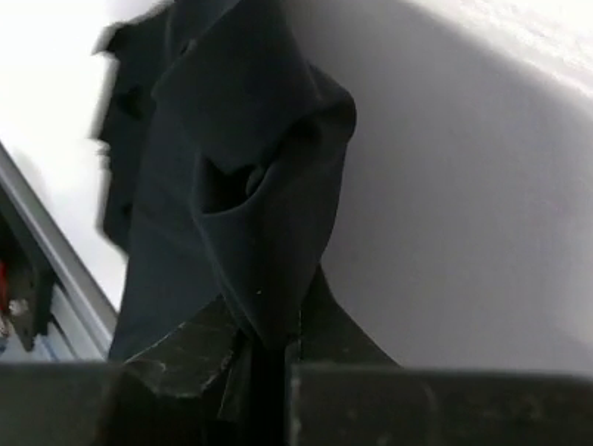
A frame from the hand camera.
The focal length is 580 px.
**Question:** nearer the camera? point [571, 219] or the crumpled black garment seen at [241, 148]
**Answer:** The crumpled black garment seen at [241, 148] sits closer.

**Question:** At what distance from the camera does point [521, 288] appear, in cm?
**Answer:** Point [521, 288] sits about 14.5 cm away.

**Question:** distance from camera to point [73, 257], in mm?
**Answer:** Roughly 356 mm.

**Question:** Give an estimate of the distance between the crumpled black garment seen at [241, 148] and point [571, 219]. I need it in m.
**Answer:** Estimated: 0.085 m.

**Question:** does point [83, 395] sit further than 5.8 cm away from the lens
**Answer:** no

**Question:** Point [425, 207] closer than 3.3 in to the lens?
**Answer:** no

